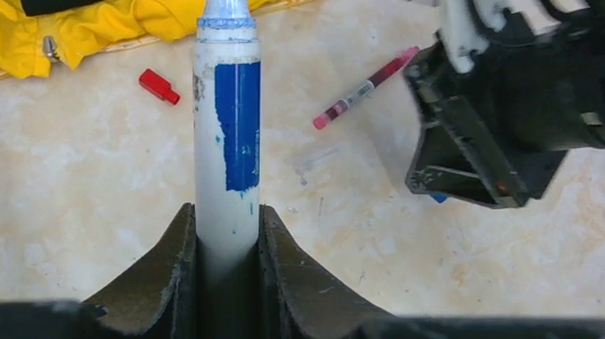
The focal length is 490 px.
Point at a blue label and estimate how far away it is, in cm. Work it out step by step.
Position in the image: (237, 75)
Opposite edges: (237, 64), (237, 190)
Span in pixels = 190 - 64 = 126 px
True span ~ 2.7 cm
Distance = focal length * true span / span in pixels = 490 * 2.7 / 126 = 10.5 cm
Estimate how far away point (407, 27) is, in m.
0.424
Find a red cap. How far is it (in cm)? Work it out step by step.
Position in the image: (153, 81)
Opposite edges: (141, 74), (178, 100)
Span in pixels = sqrt((178 - 141)**2 + (100 - 74)**2) = 45 px
True span ~ 3.5 cm
Distance = focal length * true span / span in pixels = 490 * 3.5 / 45 = 38.1 cm
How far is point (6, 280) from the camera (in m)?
0.335
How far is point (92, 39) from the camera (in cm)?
37.5
